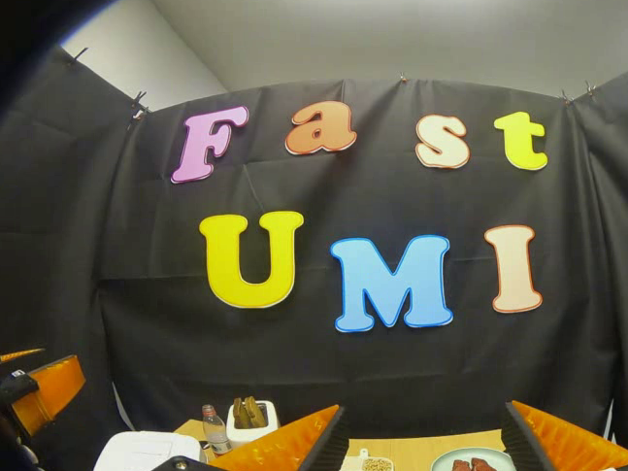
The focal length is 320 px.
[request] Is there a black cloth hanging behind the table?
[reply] Yes, there is.
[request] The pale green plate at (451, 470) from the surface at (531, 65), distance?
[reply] My estimate is 269.3 centimeters.
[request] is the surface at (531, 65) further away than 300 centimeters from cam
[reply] No.
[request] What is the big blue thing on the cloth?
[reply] A letter M
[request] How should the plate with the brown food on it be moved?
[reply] Keep it level and move it slowly so the food doesn't slide off.
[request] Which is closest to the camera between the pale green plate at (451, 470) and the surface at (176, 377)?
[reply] The closer one is the pale green plate at (451, 470).
